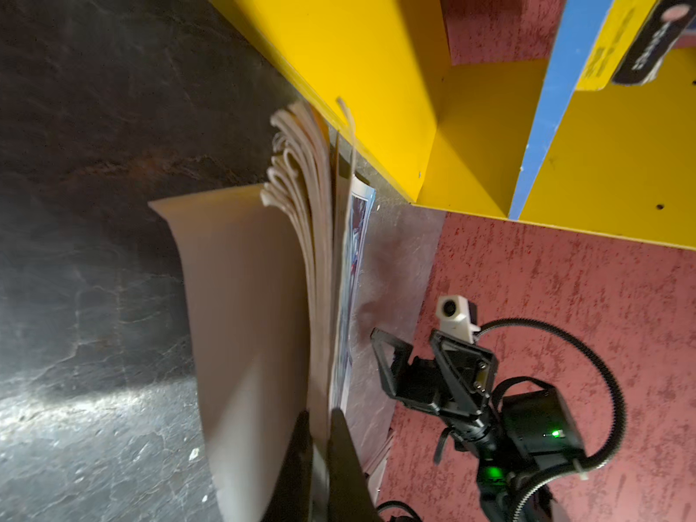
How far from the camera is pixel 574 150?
0.393 meters

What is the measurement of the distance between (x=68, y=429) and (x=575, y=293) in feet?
2.848

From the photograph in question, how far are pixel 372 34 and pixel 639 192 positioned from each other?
0.349 meters

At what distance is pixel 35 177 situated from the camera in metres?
0.086

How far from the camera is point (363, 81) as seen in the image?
0.799ft

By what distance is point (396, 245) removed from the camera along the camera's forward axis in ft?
1.503

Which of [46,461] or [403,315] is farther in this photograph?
[403,315]

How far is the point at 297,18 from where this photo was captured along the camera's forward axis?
0.161m

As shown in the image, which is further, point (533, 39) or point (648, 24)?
point (533, 39)

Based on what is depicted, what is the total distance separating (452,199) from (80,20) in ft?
1.391

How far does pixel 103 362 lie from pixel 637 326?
2.929ft

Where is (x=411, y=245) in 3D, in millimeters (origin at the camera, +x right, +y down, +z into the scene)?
(110, -27, 539)

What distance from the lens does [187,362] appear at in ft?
0.510

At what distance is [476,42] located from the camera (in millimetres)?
493

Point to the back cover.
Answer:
(240, 316)

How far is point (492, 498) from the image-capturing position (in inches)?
13.73

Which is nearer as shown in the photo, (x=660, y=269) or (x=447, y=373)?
(x=447, y=373)

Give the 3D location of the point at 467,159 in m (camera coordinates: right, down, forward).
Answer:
(0.167, -0.134, 0.435)
